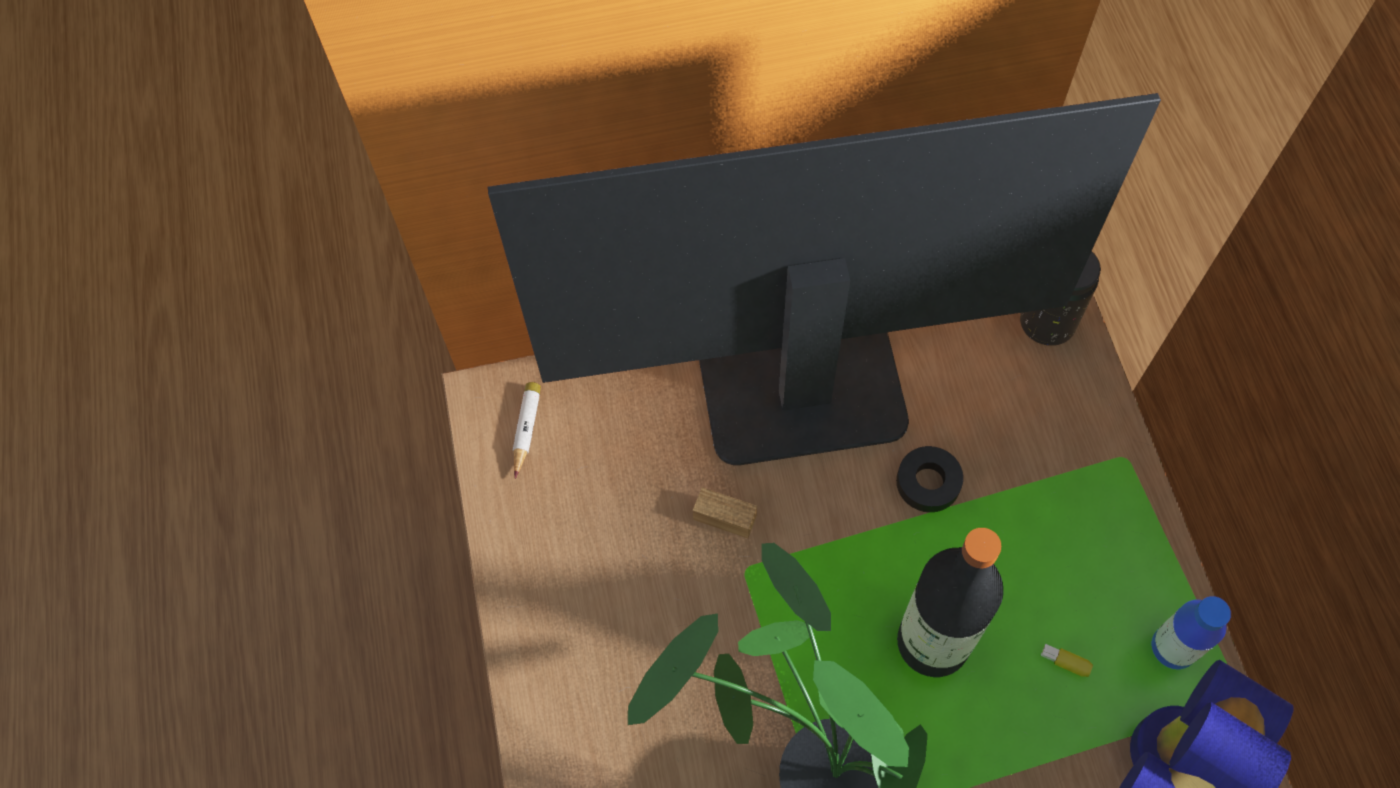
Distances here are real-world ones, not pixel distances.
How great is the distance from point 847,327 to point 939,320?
101mm

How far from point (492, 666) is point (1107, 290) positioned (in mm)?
1663

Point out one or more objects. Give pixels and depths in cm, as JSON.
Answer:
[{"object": "plug", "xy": [1068, 660], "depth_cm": 136.2}]

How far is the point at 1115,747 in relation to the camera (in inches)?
52.60

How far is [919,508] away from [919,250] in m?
0.311

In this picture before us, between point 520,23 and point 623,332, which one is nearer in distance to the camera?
point 520,23

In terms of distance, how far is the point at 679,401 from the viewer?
59.57 inches

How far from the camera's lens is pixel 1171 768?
1.082m

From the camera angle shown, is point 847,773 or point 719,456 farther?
point 719,456

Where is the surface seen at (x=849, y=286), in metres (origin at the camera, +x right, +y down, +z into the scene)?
(0.148, -0.106, 1.318)

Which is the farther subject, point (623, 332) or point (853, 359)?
point (853, 359)

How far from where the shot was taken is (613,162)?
1.473 m

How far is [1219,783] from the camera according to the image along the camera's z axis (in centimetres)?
105.4

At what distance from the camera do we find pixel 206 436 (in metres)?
2.515

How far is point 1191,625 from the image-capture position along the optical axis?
128.3 centimetres

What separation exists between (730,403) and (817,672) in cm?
53.8

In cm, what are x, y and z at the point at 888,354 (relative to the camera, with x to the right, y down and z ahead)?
(21.5, -4.5, 152.2)

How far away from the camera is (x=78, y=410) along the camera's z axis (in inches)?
100.19
